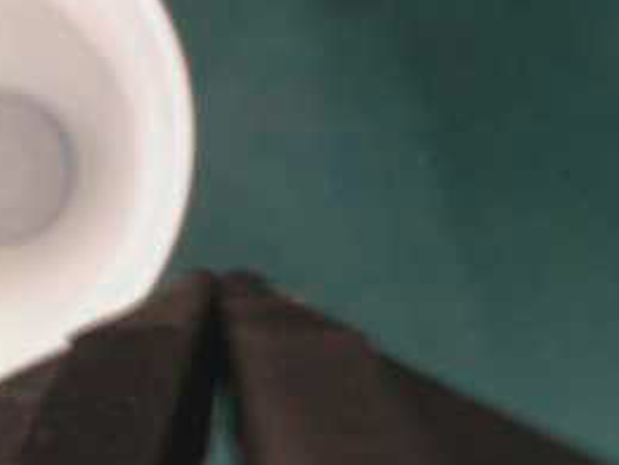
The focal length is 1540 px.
Between the spot at 315,400 and the spot at 357,88, the greater distance from the camera belongs to the spot at 357,88.
Between the spot at 492,393 and the spot at 315,400, the distance is 18.6 centimetres.
From the lens, the spot at 64,402 is about 10.6 centimetres away.
The range from the camera to the spot at 613,161 is 29.4 centimetres.
The actual distance between the spot at 613,161 and the spot at 102,213 is close to 9.8 centimetres.
The spot at 589,12 appears at a camera distance of 29.5 centimetres.
